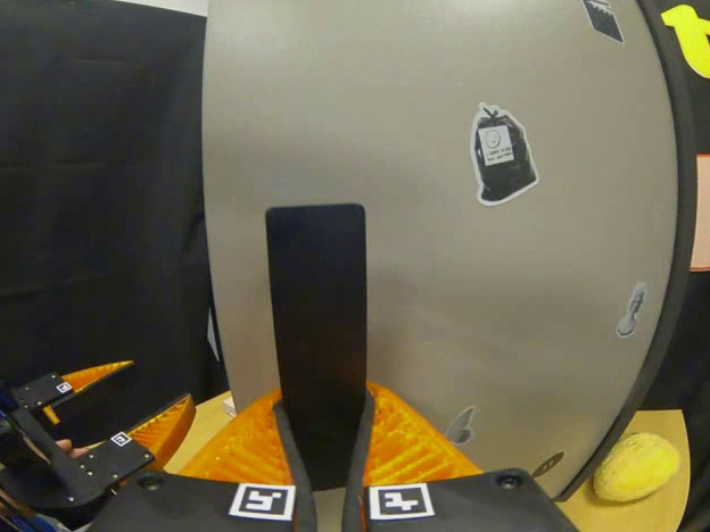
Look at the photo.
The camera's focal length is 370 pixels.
the grey cabinet door seen at column 442, row 64 depth ... 146 mm
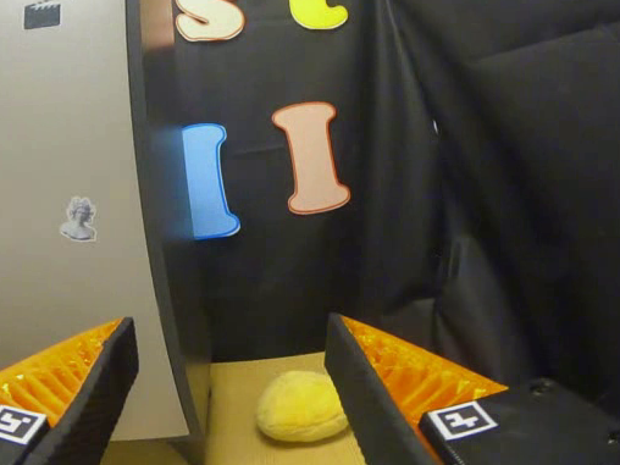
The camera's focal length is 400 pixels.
the point at column 293, row 261 depth ... 939 mm
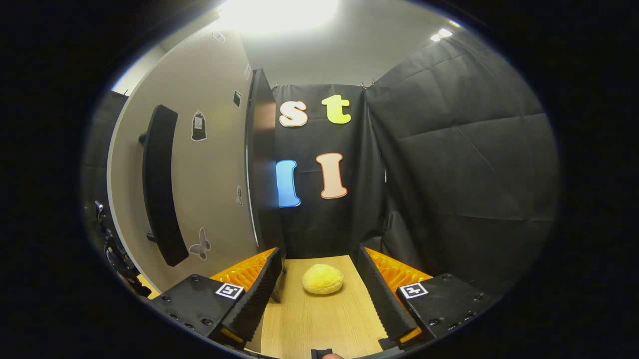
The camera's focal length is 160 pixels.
the point at column 382, row 155 depth ... 869 mm
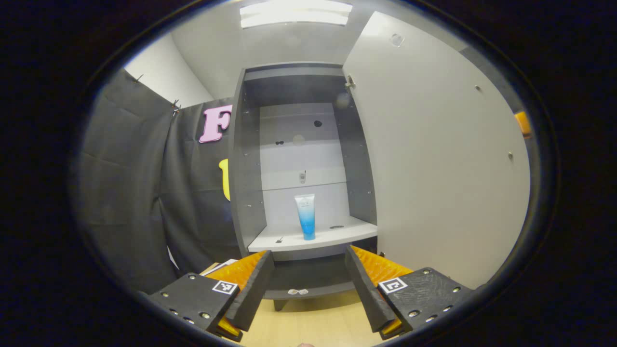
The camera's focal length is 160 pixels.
the blue-and-white tube seen at column 306, row 217 depth ... 398 mm
